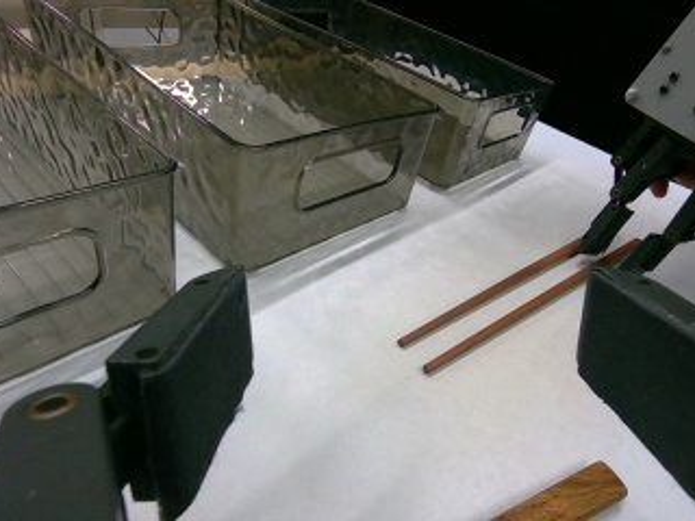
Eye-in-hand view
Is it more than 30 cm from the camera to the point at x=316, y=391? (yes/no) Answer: No.
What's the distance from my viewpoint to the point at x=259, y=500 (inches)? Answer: 6.6 in.
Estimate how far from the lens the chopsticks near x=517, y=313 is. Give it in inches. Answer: 10.7 in.
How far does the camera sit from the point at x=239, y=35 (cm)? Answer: 42.6 cm.
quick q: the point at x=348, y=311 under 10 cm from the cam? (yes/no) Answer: No.
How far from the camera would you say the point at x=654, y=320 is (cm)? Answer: 7.5 cm.
